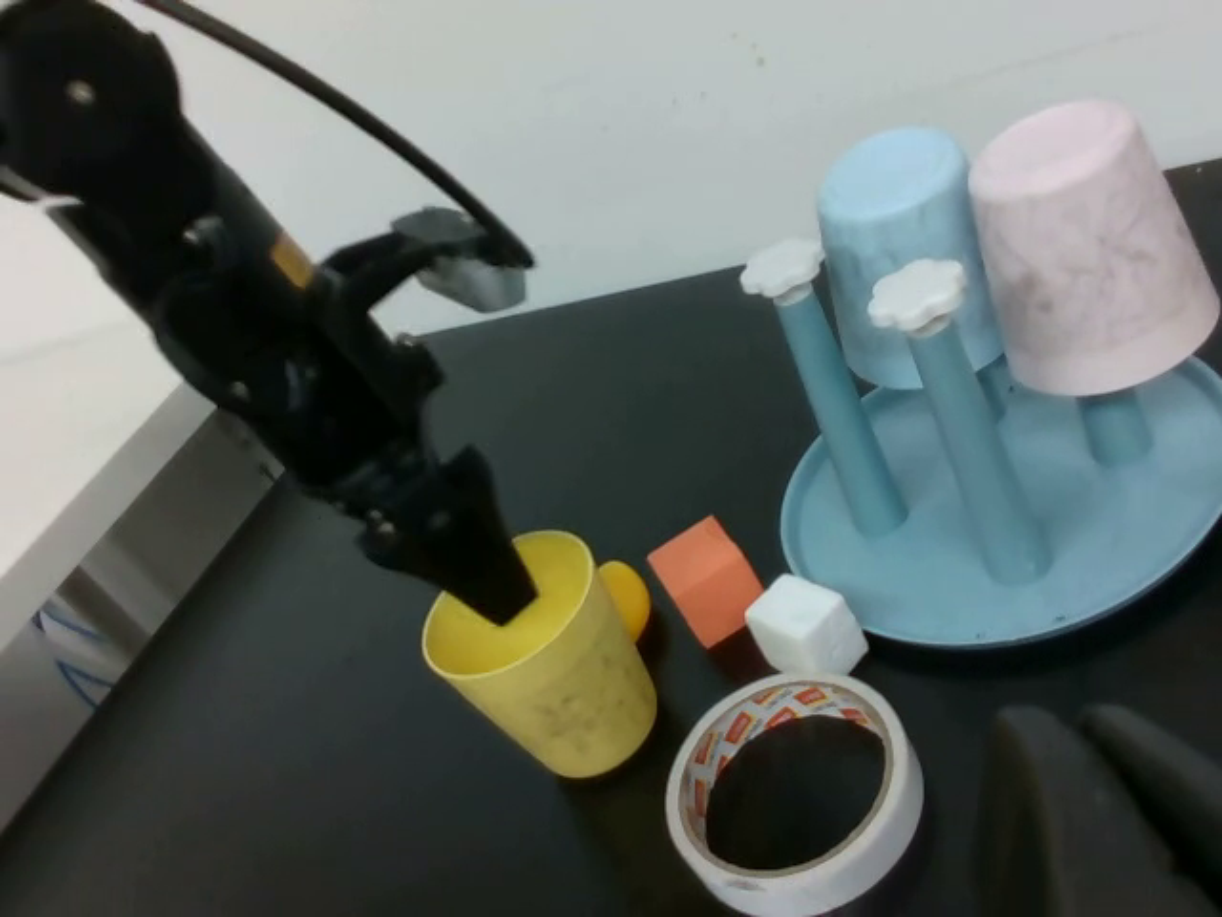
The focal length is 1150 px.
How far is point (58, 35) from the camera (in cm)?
30.8
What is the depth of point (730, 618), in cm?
44.4
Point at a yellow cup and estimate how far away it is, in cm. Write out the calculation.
Location: (558, 677)
Edges: (485, 713), (619, 612)
Apparent size = √((619 - 485)² + (713 - 612)²) = 168 px
Actual size ≈ 5.9 cm
Depth = focal length × actual size / apparent size = 1150 × 5.9 / 168 = 40.4 cm
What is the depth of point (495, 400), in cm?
68.6
